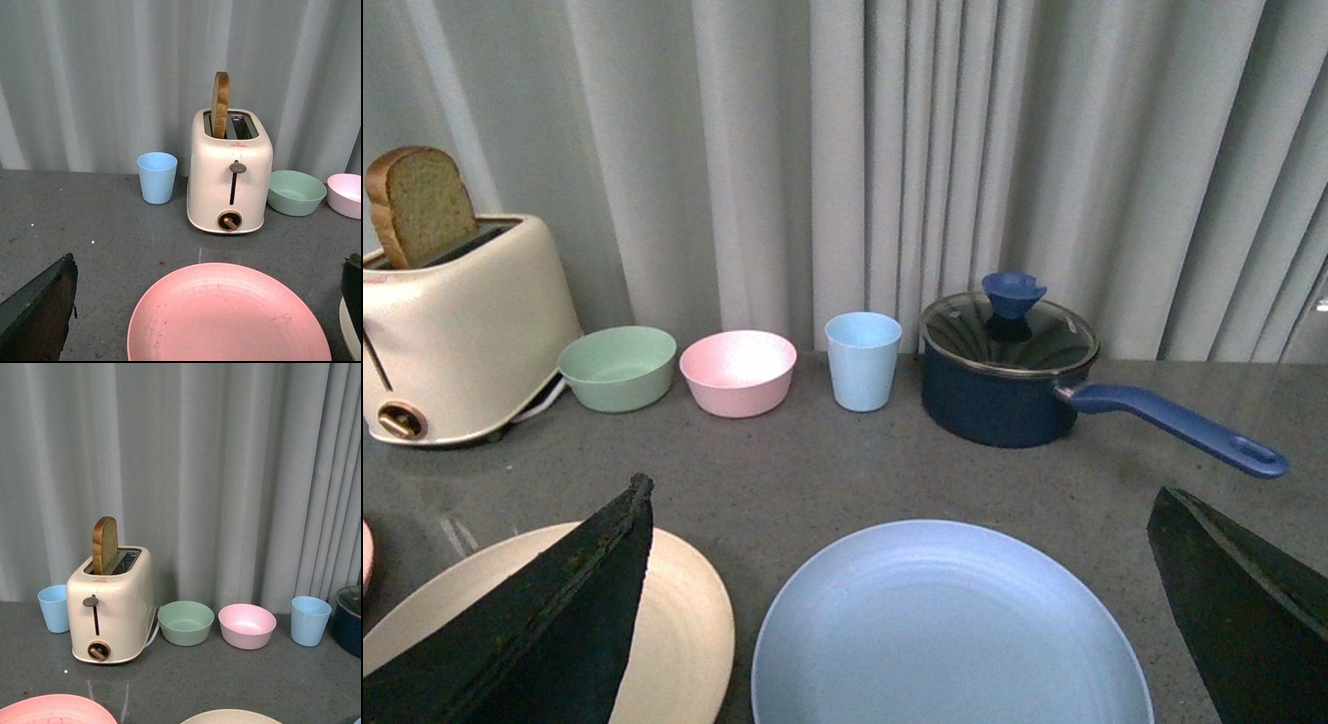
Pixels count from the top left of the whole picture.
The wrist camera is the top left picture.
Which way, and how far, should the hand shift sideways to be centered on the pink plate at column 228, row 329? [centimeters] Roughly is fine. 5 centimeters to the right.
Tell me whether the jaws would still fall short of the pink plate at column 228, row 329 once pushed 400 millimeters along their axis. No.
